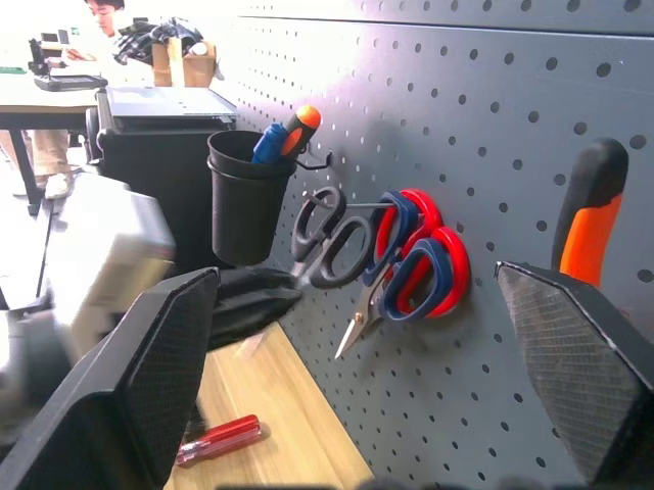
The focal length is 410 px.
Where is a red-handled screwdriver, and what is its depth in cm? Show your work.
Position in the image: (220, 439)
Edges: (212, 427), (222, 453)
Size in pixels = √((222 − 212)² + (453 − 427)²) = 28 px
Actual size ≈ 2.7 cm
Distance = focal length × actual size ÷ size in pixels = 410 × 2.7 ÷ 28 = 39.5 cm
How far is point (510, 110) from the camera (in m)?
0.229
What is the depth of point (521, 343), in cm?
9.6
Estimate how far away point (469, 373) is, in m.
0.292
